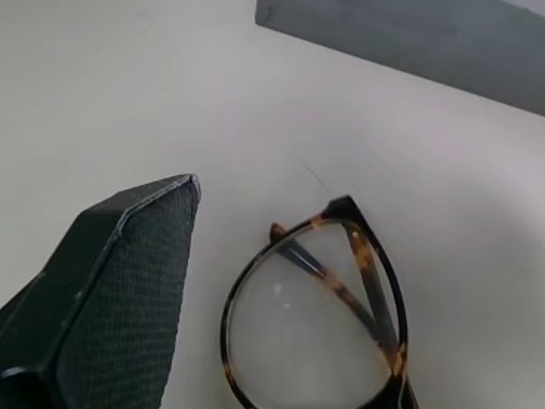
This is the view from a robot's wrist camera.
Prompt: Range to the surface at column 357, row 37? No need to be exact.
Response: About 20cm.

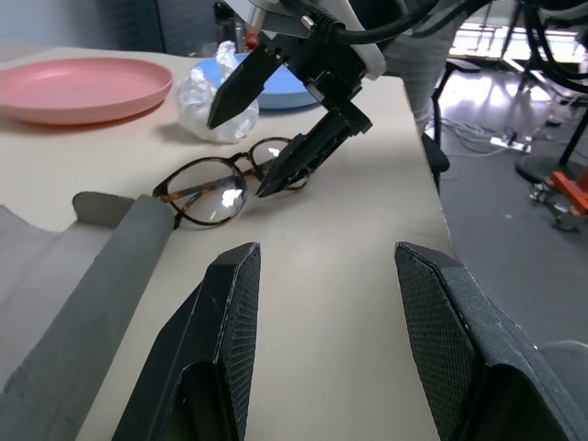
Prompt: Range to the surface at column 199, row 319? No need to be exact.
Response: About 7cm.

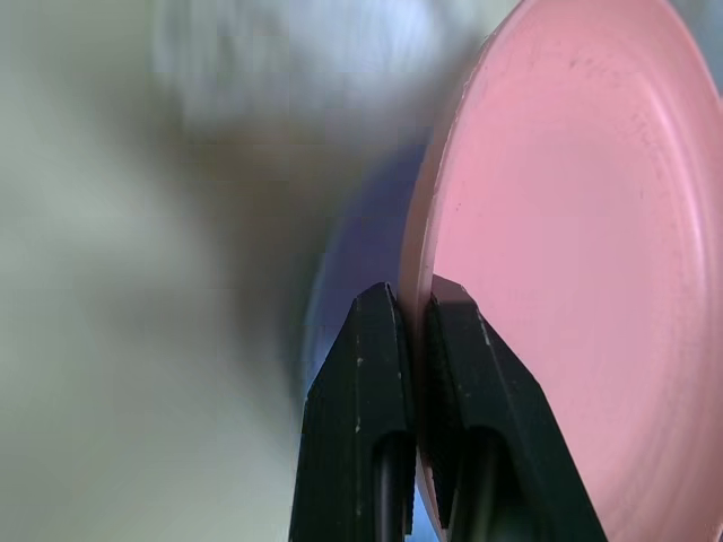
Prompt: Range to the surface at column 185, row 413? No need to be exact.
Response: About 14cm.

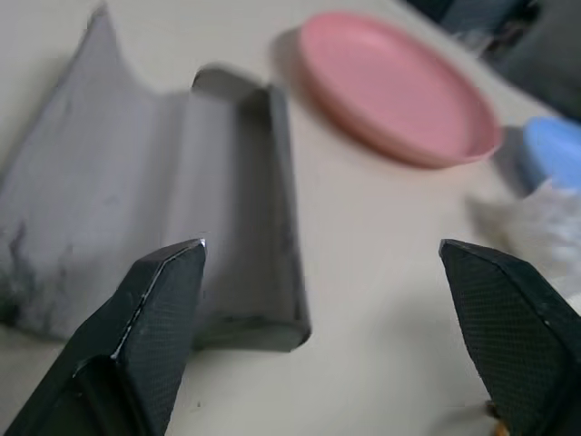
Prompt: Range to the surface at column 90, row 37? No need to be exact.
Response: About 15cm.

